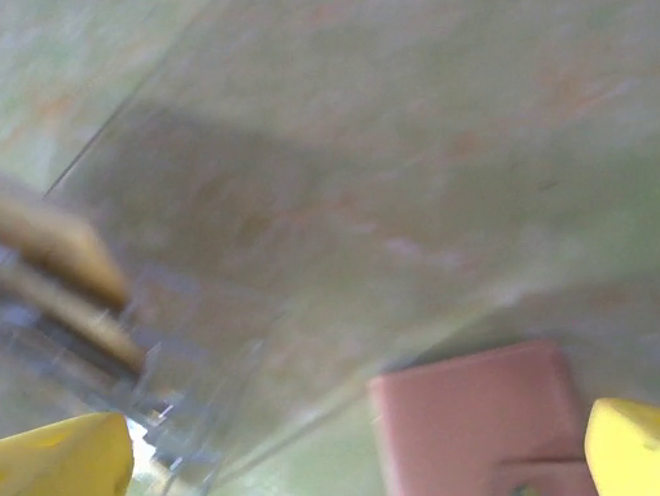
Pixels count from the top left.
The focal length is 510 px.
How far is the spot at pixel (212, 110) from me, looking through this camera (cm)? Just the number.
30.1
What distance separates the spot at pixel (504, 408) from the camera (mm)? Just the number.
195
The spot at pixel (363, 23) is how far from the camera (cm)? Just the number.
27.5
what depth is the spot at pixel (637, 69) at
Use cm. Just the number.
21.4
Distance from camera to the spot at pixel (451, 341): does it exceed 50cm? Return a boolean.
false
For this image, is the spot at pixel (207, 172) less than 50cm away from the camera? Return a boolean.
true
